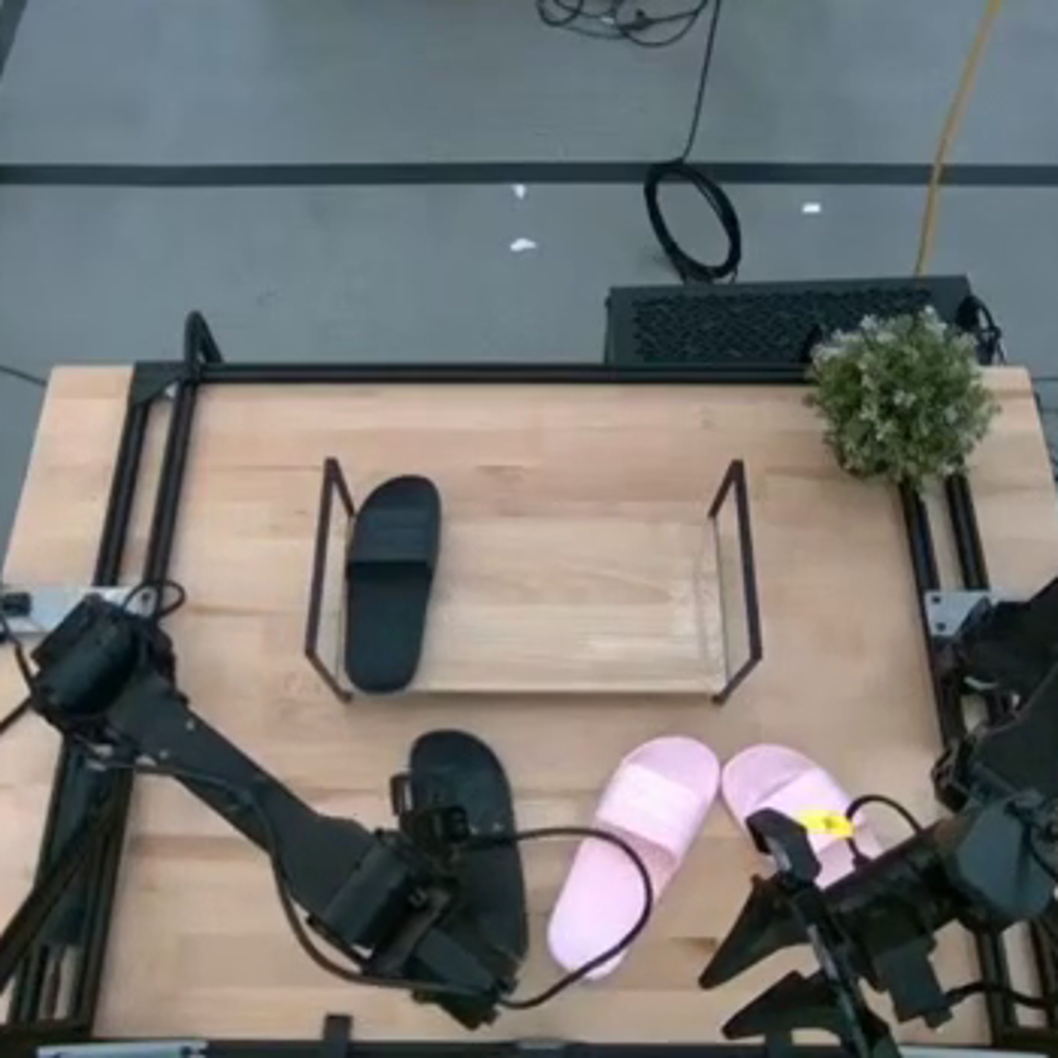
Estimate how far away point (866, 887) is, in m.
0.616
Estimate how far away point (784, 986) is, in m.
0.631
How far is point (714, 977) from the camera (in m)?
0.595
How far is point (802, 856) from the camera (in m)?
0.587
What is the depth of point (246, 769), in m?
0.630
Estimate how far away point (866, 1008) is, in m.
0.619
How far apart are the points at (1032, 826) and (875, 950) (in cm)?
11.7
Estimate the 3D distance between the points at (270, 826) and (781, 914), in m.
0.329
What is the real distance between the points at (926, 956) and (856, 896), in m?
0.064
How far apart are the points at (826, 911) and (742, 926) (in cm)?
5.6
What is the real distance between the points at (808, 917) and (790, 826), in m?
0.060
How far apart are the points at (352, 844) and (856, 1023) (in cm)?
34.5
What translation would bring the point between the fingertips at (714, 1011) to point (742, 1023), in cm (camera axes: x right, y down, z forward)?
1.8, 0.9, 0.3
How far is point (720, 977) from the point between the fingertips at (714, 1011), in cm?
2.4
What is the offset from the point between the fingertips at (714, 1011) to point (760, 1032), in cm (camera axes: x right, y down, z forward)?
2.8, 1.2, -0.3
